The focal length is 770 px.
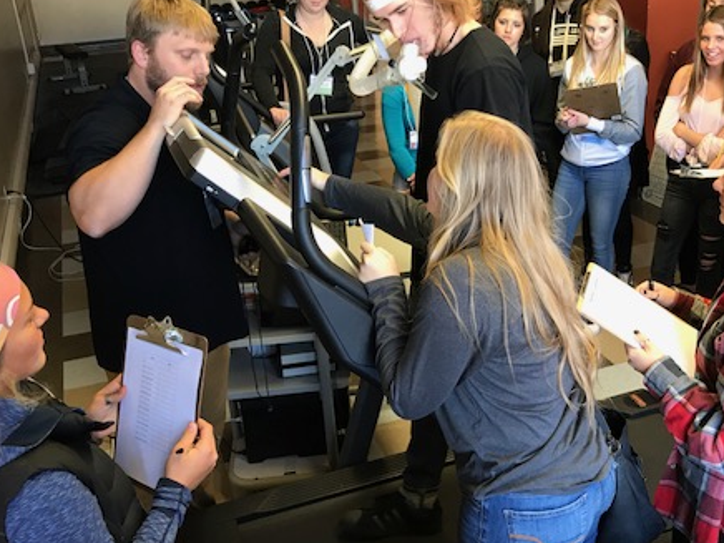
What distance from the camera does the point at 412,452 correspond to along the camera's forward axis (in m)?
2.16

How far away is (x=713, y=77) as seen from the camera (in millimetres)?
3164

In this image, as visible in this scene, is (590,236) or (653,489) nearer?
(653,489)

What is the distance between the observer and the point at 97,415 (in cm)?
153

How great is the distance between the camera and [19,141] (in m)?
6.33

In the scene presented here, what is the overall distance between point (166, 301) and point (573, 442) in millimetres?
1061

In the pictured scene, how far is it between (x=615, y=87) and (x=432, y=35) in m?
1.31

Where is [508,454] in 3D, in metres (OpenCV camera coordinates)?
(0.26, 0.33, 1.37)

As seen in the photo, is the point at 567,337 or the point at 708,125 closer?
the point at 567,337

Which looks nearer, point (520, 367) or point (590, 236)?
point (520, 367)

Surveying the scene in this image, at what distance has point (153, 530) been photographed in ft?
4.13

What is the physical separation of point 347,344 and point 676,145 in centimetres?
229

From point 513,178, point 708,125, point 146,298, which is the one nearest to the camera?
point 513,178

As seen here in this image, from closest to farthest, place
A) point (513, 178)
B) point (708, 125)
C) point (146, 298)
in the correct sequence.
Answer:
point (513, 178), point (146, 298), point (708, 125)

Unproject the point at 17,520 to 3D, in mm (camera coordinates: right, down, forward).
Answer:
(-441, 320, 1021)

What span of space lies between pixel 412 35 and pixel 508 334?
105cm

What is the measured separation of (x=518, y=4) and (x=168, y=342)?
2.84 metres

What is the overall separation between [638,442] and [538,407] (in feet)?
4.15

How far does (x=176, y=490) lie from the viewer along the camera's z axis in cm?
131

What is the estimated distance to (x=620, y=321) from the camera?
157cm

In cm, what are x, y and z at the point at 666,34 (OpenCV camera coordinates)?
(173, -135, 430)

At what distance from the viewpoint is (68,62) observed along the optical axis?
10.5 m

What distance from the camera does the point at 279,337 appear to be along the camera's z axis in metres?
2.48
